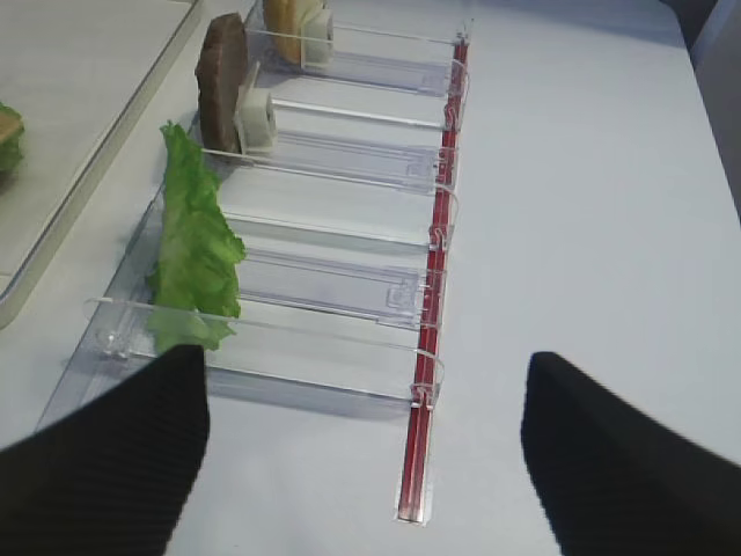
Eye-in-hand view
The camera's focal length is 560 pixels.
Checking alignment with the red strip at x=434, y=290: does the arm go left or right? Tell me briefly.

Right, judging by the image.

Would you say the lettuce at x=196, y=244 is left or right of the gripper? Answer in a sentence.

That's left.

How far must the jaws travel forward to reach the level of the lettuce at x=196, y=244? No need to be exact. Tell me briefly.

Looks like 0.15 m.

What distance along the pointing axis separates the jaws from the red strip at x=434, y=290? No need to be exact. Tell me briefly.

About 0.21 m along the axis.

